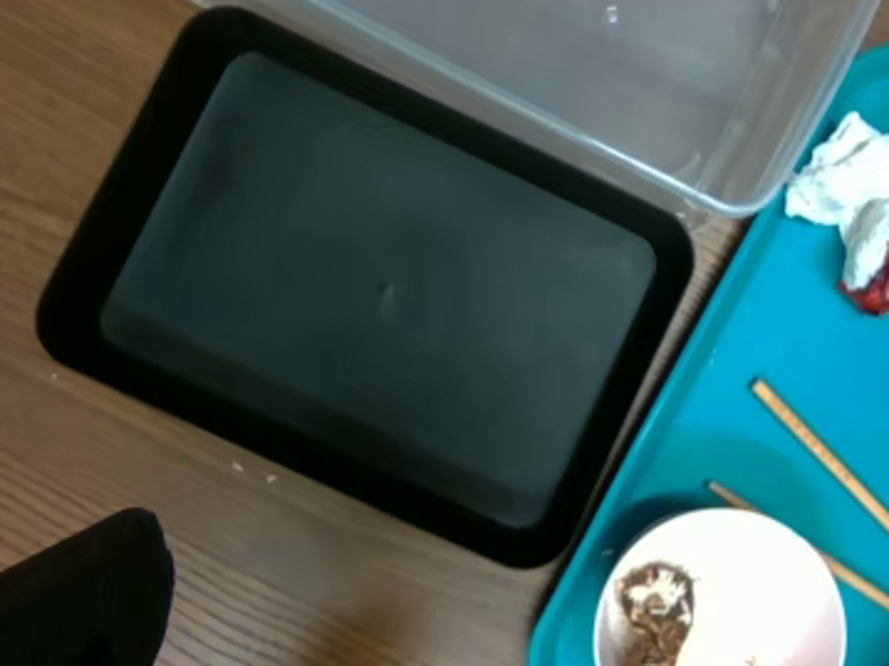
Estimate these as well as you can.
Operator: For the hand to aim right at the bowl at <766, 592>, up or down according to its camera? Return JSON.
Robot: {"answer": "down"}
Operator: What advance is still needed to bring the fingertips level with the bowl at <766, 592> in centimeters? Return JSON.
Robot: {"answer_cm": 21.8}
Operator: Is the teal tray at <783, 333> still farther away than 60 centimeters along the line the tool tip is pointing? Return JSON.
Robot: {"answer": false}
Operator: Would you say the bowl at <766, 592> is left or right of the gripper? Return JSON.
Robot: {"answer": "right"}
